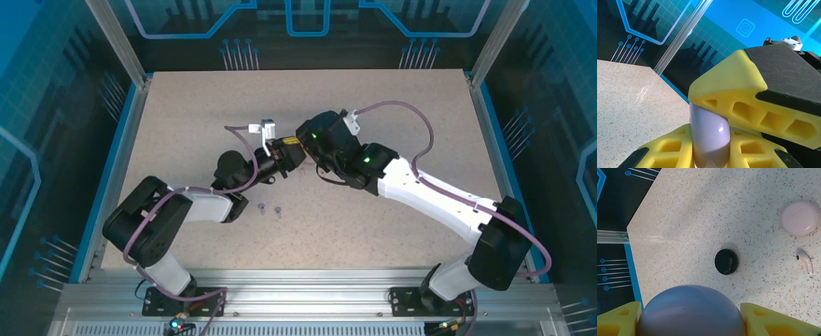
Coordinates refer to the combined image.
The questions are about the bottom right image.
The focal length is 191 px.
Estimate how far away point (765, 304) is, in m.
0.310
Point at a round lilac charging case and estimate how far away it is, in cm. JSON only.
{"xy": [691, 322], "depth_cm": 7.6}
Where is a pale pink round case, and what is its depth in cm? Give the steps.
Position in the image: (800, 218)
Edge pixels: (788, 205), (813, 230)
Span in pixels = √((813 - 788)² + (230 - 205)²) = 35 px
Actual span ≈ 4.8 cm
Distance = focal length · actual span / span in pixels = 191 · 4.8 / 35 = 26.2 cm
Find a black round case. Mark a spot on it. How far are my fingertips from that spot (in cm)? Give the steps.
Where the fingertips would meet: at (692, 314), depth ≈ 9.3 cm
Black round case: at (726, 261), depth ≈ 35.2 cm
Ahead = object depth - fingertip depth = 35.2 - 9.3 = 25.9 cm
Right of the fingertips ≈ 6.7 cm
Down from the fingertips ≈ -0.3 cm
Total distance = √(ahead² + right² + down²) = √(25.9² + 6.7² + (-0.3)²) = 26.8 cm
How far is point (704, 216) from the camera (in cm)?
42.7
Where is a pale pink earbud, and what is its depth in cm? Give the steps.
Position in the image: (805, 262)
Edge pixels: (798, 252), (813, 270)
Span in pixels = √((813 - 798)² + (270 - 252)²) = 23 px
Actual span ≈ 3.0 cm
Distance = focal length · actual span / span in pixels = 191 · 3.0 / 23 = 24.9 cm
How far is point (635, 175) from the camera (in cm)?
57.8
